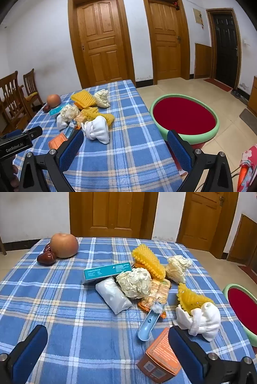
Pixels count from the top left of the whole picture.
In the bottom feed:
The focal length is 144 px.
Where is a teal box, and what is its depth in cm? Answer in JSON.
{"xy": [106, 272], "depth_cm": 25.1}
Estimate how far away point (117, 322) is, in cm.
21.7
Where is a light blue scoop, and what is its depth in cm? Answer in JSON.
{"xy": [149, 325], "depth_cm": 20.0}
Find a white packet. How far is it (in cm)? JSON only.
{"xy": [113, 297], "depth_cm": 22.2}
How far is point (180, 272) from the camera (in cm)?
27.1
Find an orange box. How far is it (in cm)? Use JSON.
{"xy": [160, 361], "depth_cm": 12.6}
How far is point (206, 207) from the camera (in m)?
1.516
